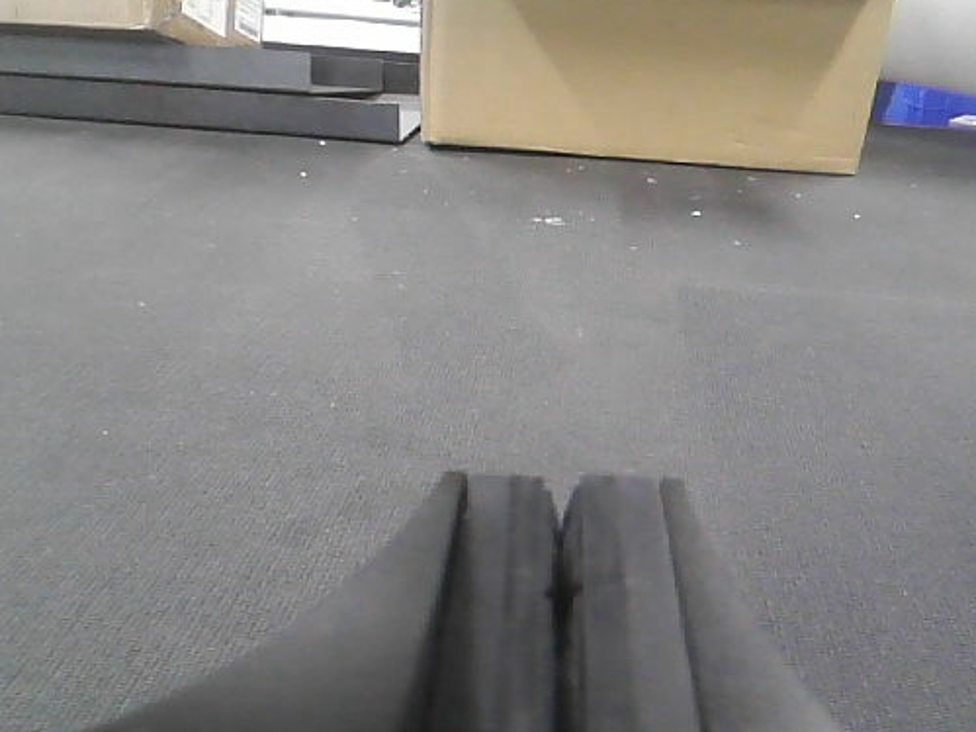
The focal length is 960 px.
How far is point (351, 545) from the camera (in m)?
0.347
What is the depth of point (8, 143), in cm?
85.8
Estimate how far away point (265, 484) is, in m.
0.379
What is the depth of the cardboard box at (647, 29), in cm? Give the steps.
Real size ≈ 43.9 cm
Endpoints: (425, 14), (882, 45)
Size in the image = √((882 − 425)² + (45 − 14)²) = 458 px
Distance from the camera = focal length × real size / size in the image = 960 × 43.9 / 458 = 92.0 cm
